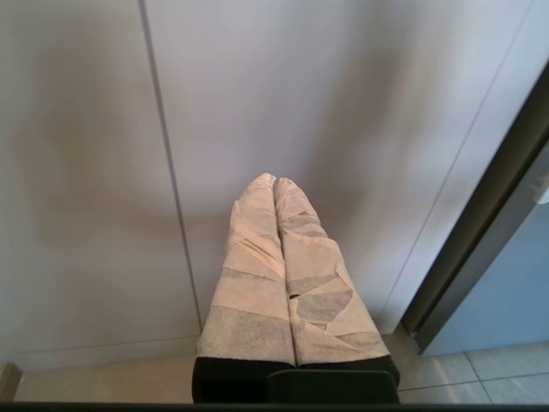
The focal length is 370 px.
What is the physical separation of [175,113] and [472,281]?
0.669 meters

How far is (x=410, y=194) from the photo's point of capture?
2.221 ft

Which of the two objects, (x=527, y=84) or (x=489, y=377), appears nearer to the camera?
(x=527, y=84)

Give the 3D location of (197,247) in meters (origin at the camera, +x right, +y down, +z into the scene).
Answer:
(-0.139, 0.074, 0.657)

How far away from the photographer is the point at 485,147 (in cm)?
63.3

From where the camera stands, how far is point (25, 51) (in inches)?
14.81

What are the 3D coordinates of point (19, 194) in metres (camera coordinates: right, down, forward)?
(-0.362, -0.016, 0.495)

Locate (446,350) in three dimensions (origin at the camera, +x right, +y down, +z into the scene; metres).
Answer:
(0.457, 0.388, 1.032)

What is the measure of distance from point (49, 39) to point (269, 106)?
10.34 inches

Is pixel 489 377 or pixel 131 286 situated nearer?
pixel 131 286

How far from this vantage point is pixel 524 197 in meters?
0.641

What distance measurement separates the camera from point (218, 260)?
69.4 centimetres

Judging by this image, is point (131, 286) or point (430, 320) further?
point (430, 320)

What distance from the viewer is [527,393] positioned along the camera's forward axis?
990 millimetres

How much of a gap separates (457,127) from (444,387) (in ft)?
2.380

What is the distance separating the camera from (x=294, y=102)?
49.7 cm

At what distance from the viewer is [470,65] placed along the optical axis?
0.519 m

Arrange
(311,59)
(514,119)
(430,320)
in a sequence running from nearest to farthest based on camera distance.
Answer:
(311,59) → (514,119) → (430,320)

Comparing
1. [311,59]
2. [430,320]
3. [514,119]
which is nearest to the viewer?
[311,59]

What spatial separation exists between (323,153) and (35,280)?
0.545 m

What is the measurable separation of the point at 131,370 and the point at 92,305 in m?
0.303

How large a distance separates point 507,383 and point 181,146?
103.4cm

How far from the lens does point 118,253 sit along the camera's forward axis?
0.624 metres
